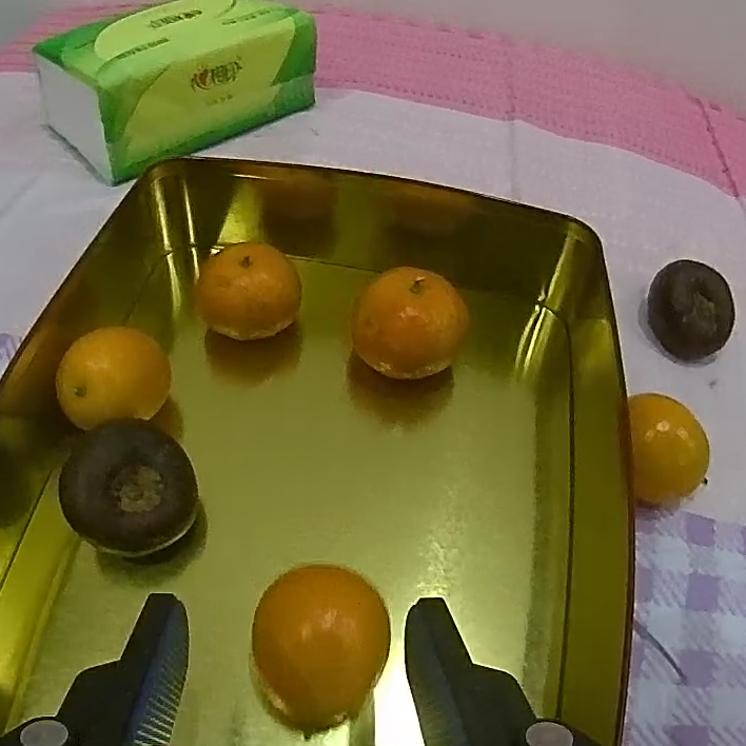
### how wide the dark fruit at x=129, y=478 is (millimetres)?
40 millimetres or so.

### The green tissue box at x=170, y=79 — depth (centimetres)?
The green tissue box at x=170, y=79 sits about 27.8 centimetres away.

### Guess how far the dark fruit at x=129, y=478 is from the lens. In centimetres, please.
The camera is 18.2 centimetres from the dark fruit at x=129, y=478.

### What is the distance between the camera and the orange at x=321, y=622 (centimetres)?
Roughly 15.2 centimetres.

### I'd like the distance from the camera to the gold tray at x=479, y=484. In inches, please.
Approximately 8.2 inches.

